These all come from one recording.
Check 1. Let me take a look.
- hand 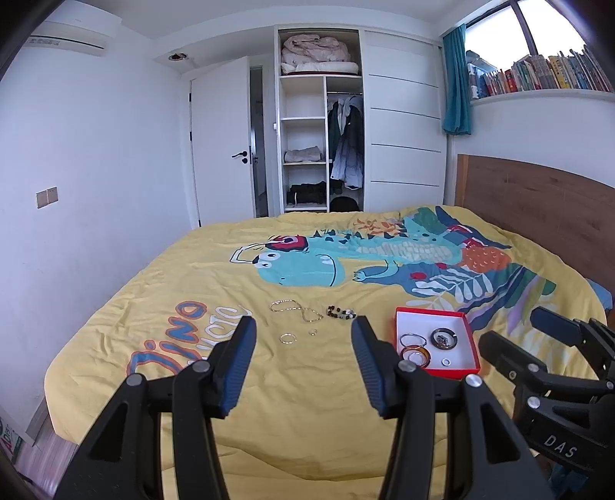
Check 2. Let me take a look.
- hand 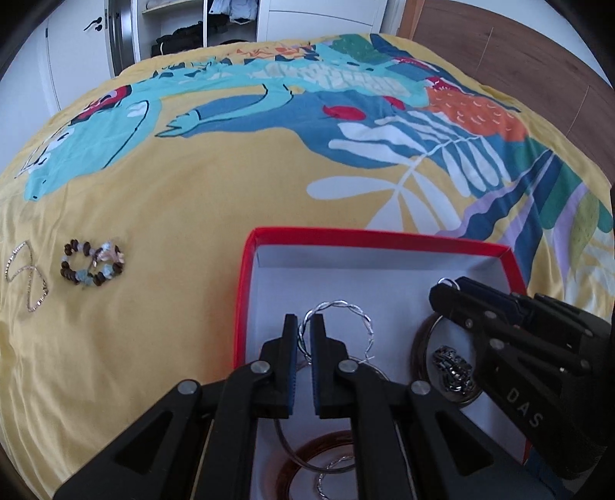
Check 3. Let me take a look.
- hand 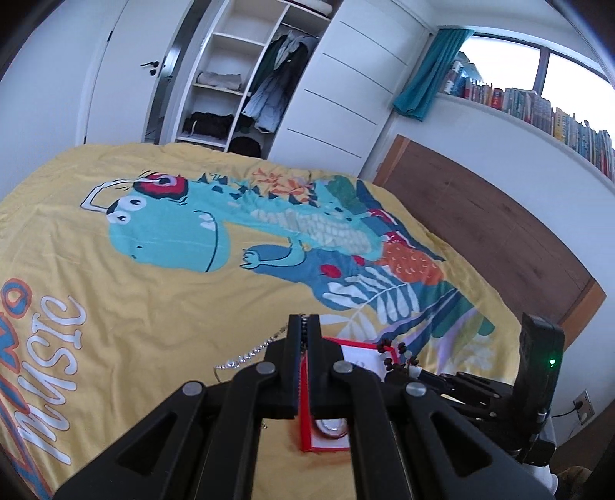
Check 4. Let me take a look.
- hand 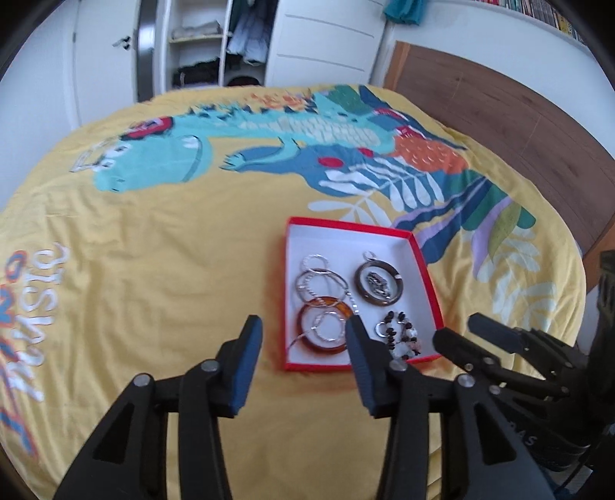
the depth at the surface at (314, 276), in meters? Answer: 0.32 m
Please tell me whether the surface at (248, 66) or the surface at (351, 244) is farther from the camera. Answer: The surface at (248, 66)
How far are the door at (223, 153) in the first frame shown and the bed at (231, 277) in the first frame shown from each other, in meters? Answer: 1.68 m
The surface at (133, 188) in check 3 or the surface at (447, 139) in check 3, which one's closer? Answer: The surface at (133, 188) in check 3
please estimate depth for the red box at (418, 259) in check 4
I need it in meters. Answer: 0.34 m
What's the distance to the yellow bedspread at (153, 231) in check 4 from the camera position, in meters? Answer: 0.32 m
